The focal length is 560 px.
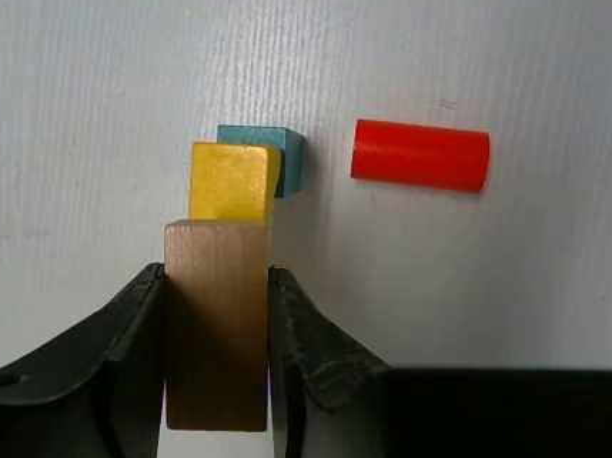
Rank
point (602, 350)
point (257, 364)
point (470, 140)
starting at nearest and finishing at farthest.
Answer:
point (257, 364) → point (470, 140) → point (602, 350)

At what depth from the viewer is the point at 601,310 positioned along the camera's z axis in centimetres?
23.8

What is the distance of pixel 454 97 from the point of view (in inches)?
9.26

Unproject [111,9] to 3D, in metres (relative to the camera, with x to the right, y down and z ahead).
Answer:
(-0.089, -0.101, 0.245)

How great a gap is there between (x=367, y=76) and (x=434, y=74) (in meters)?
0.027

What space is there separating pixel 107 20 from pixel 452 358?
0.702 ft

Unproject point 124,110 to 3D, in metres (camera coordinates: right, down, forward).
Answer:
(-0.083, -0.055, 0.249)

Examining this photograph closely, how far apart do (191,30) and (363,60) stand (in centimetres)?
7.6

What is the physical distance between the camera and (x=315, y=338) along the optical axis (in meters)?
0.096

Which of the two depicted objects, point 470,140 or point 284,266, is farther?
point 284,266

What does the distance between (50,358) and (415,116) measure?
0.618 ft

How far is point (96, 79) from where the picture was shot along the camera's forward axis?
0.249 m

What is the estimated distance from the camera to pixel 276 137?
195 millimetres

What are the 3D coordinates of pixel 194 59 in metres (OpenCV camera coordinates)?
(-0.049, -0.076, 0.244)

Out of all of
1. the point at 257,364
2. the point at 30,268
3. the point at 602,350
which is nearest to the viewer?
the point at 257,364

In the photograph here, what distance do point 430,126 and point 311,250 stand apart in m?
0.072

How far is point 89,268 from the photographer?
258mm

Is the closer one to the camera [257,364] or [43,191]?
[257,364]

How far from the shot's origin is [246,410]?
0.136 metres

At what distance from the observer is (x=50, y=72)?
9.87 inches

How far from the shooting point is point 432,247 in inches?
9.53

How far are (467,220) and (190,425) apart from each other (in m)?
0.149

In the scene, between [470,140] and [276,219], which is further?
[276,219]
